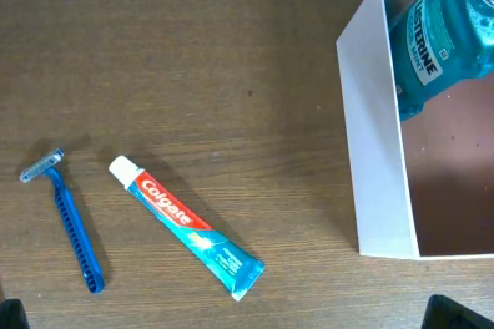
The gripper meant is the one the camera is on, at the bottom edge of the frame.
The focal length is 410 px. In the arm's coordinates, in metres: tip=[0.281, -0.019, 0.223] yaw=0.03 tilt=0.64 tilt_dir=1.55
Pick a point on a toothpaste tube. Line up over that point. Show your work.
Toothpaste tube: at (232, 264)
Going straight down, the gripper lands at: (215, 273)
Error right in the picture ≈ 0.013 m
Error up in the picture ≈ 0.008 m
Picture right, in the arm's axes = (cos(yaw), sin(yaw)) = (cos(0.03), sin(0.03)) = (1.000, 0.030)
Picture up, in the arm's axes = (-sin(yaw), cos(yaw)) = (-0.030, 1.000)
Move = error right × picture right + error up × picture up = 0.013 × (1.000, 0.030) + 0.008 × (-0.030, 1.000) = (0.013, 0.008) m
New position = tip + move = (0.281, -0.019) + (0.013, 0.008) = (0.294, -0.011) m
Length of the move = √(0.013² + 0.008²) = 0.015 m
Lined up already (within 0.02 m)? 0.015 < 0.02, so yes
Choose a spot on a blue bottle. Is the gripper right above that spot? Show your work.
Blue bottle: at (454, 33)
Going straight down, the gripper lands at: (215, 273)
Error right in the picture ≈ 0.135 m
Error up in the picture ≈ 0.144 m
Picture right, in the arm's axes = (cos(yaw), sin(yaw)) = (cos(0.03), sin(0.03)) = (1.000, 0.030)
Picture up, in the arm's axes = (-sin(yaw), cos(yaw)) = (-0.030, 1.000)
Move = error right × picture right + error up × picture up = 0.135 × (1.000, 0.030) + 0.144 × (-0.030, 1.000) = (0.131, 0.148) m
New position = tip + move = (0.281, -0.019) + (0.131, 0.148) = (0.412, 0.129) m
Length of the move = √(0.131² + 0.148²) = 0.198 m
Lined up (within 0.02 m)? 0.198 ≥ 0.02, so no
